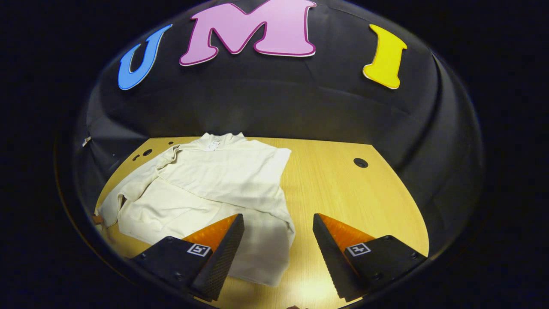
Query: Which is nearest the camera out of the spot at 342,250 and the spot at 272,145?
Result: Should be the spot at 342,250.
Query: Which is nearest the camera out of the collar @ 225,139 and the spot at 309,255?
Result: Should be the spot at 309,255.
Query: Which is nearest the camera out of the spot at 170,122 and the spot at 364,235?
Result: Should be the spot at 364,235.
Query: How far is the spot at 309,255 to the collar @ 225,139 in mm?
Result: roughly 481 mm
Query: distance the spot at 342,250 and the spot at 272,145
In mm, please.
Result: roughly 432 mm
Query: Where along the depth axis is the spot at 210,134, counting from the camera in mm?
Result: About 513 mm from the camera.
